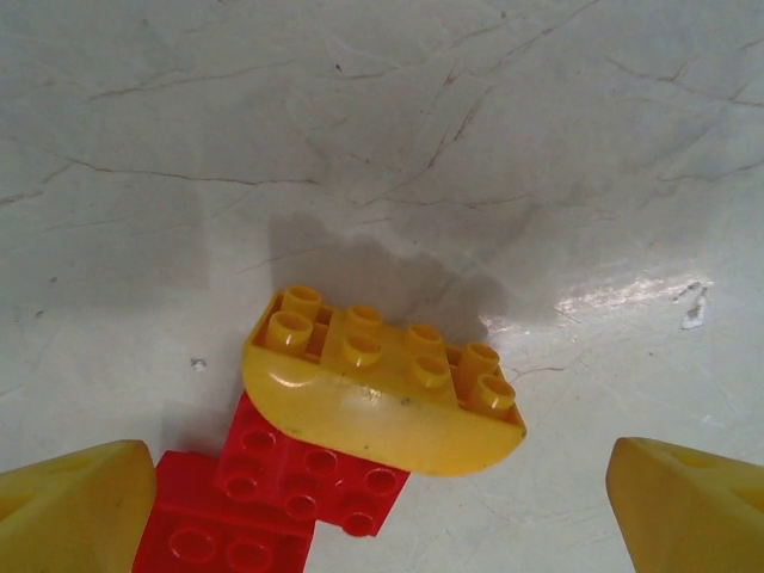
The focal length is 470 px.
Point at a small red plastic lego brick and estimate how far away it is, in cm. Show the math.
Position in the image: (310, 479)
Opposite edges: (227, 440), (386, 517)
Span in the image = √((386 − 227)² + (517 − 440)²) = 177 px
Physical span ≈ 4.8 cm
Depth = focal length × physical span / span in the image = 470 × 4.8 / 177 = 12.7 cm
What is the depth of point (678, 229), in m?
0.116
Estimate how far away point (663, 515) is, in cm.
7.6
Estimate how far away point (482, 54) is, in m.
0.102
